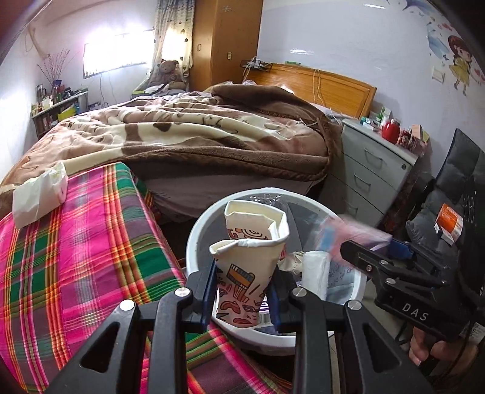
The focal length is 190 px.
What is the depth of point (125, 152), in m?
0.465
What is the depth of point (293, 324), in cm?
6.4
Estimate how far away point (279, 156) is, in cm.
58.7
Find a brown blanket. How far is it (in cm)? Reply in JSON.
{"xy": [241, 129], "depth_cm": 65.4}
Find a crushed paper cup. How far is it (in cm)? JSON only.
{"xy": [246, 259], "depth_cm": 8.7}
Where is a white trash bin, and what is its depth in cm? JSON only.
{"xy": [209, 229], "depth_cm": 25.1}
